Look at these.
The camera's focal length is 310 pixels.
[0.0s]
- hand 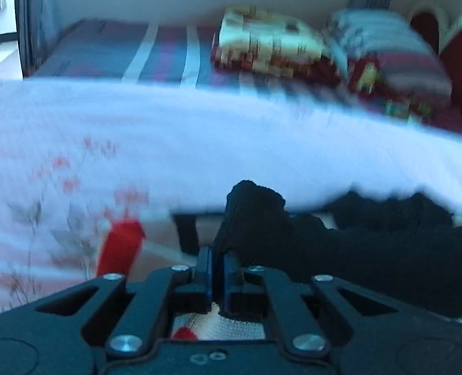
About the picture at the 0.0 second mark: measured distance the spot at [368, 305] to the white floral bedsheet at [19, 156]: 30 cm
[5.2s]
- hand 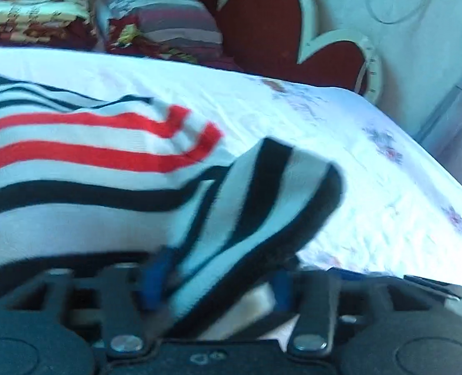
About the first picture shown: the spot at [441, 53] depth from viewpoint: 133 cm
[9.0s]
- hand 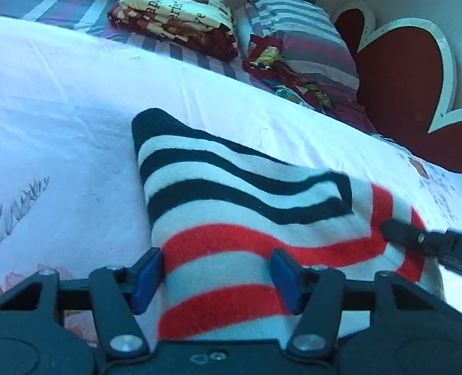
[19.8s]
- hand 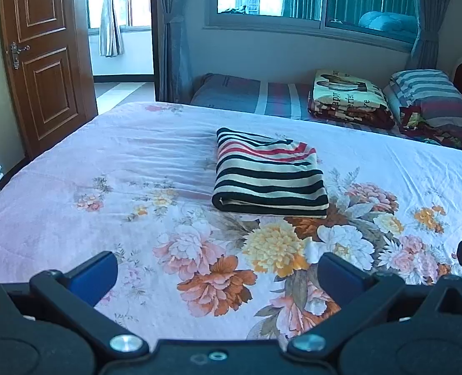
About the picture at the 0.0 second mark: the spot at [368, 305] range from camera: 8 cm
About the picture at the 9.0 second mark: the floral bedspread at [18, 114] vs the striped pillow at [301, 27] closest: the floral bedspread
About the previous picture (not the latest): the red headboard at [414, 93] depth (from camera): 122 cm
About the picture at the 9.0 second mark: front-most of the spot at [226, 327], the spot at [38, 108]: the spot at [226, 327]
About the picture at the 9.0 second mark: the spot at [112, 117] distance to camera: 26 cm
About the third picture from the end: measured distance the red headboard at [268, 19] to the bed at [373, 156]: 111 cm
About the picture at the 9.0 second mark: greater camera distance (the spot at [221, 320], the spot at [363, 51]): the spot at [363, 51]
